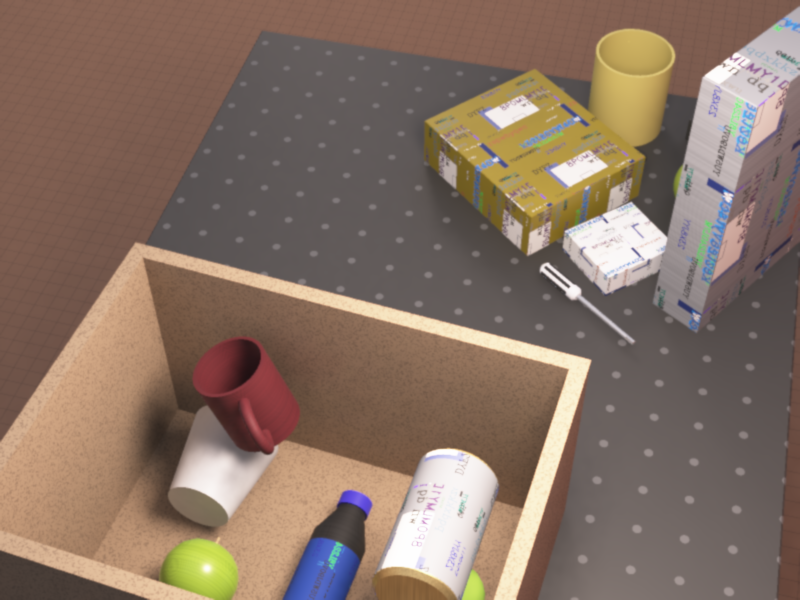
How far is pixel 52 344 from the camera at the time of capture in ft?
6.827

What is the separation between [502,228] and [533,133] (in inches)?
4.60

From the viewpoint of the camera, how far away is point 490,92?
144.9 centimetres

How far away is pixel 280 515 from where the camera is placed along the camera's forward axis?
3.745 ft

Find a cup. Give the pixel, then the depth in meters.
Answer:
(214,473), 1.087 meters

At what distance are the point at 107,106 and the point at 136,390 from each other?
149.1 centimetres

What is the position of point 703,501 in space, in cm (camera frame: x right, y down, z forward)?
(28.1, 18.6, 115.2)

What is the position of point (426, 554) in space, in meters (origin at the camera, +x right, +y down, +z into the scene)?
(0.019, 0.182, 0.891)

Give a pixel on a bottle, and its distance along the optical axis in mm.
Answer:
[332, 552], 1060 mm

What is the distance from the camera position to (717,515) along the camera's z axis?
114.2 cm

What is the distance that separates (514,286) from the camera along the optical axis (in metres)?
1.330

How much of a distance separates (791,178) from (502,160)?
1.018ft

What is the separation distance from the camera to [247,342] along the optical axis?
3.497ft

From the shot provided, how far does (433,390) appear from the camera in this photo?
1.058 m

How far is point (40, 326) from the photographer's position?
6.913 feet

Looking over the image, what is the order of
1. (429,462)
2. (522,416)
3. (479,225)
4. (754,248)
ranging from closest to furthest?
(429,462) → (522,416) → (754,248) → (479,225)

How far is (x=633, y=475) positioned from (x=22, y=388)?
1189 mm

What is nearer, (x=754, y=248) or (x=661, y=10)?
(x=754, y=248)

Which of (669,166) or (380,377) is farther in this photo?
(669,166)
